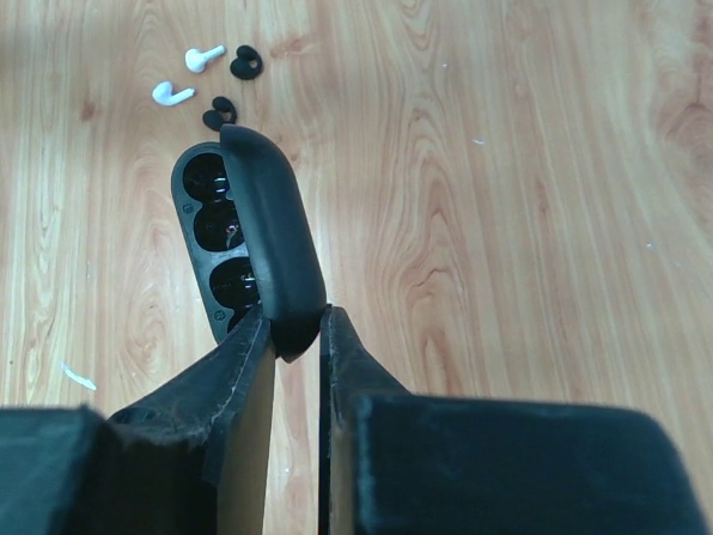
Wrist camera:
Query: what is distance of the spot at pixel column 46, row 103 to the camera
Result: The spot at pixel column 46, row 103 lies at roughly 398mm from the camera.
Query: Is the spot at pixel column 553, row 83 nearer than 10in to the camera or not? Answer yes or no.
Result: No
